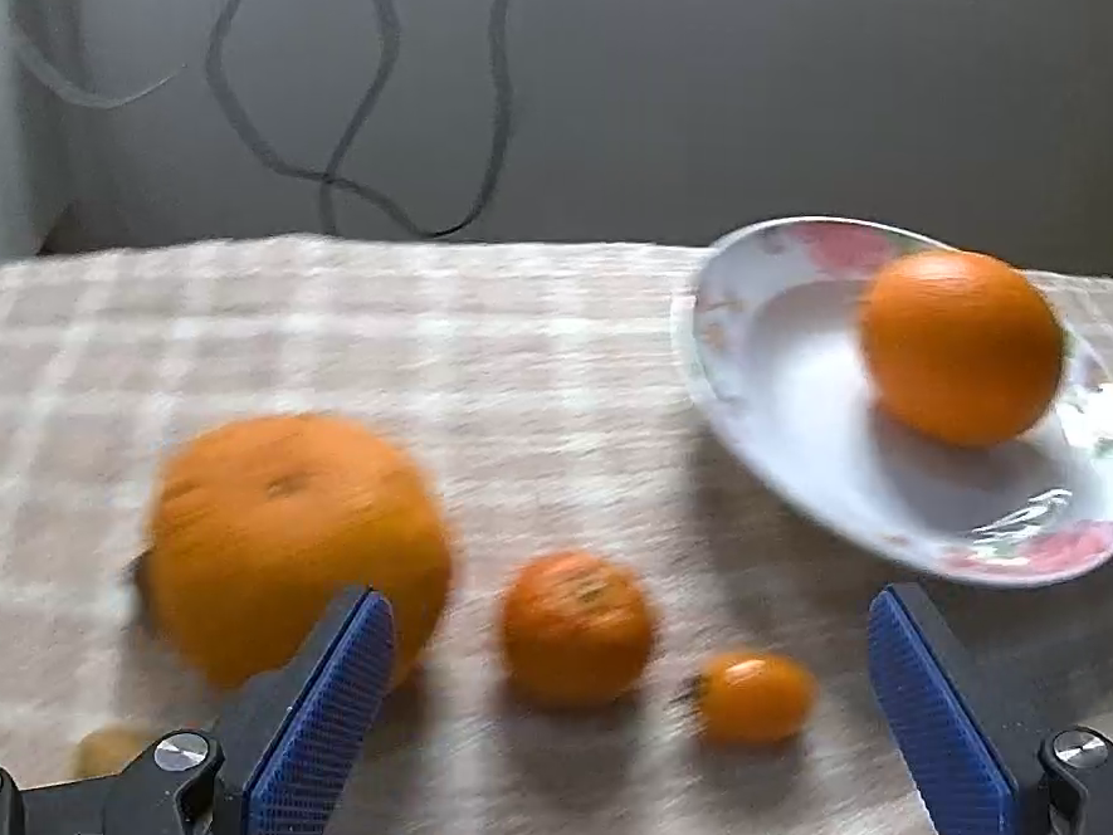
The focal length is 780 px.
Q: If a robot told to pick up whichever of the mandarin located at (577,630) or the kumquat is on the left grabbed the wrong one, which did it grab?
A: the kumquat
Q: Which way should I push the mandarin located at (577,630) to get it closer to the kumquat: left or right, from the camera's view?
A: right
